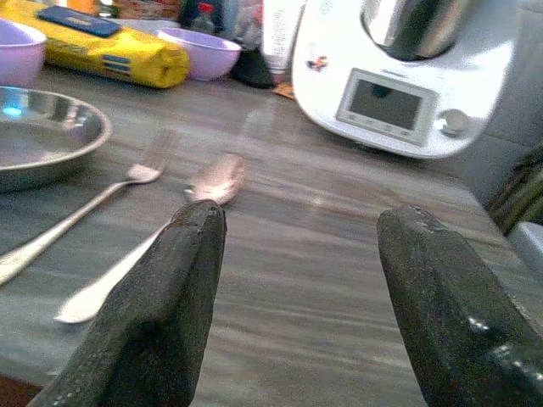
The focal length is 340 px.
Depth reading at the spot at (419,381)?
7.3 cm
Distance of the spot at (518,189) from the lens?
69.8 cm
Checking: how far is the spot at (226,85) from my camera right now?
60.9 cm
Find the depth of the spot at (488,58).
48.8 cm
Which one is deeper in the image, the spot at (401,50) or the spot at (283,58)?
the spot at (283,58)
How far does the camera sit from the spot at (377,64)?
49.2 cm
